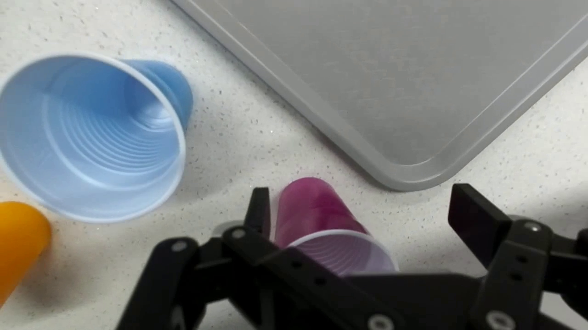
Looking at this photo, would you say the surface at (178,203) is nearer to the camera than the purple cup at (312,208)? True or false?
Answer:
false
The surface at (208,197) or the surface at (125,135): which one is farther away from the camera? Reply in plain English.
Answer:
The surface at (208,197) sits farther back.
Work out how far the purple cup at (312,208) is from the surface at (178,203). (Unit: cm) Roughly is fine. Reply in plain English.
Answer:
14 centimeters
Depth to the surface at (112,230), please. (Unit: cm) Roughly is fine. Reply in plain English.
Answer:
32 centimeters or so.
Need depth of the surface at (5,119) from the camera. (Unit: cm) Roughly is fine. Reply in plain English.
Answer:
I'd estimate 17 centimeters.
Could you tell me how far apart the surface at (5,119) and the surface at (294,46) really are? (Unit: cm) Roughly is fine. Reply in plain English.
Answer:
I get 19 centimeters.
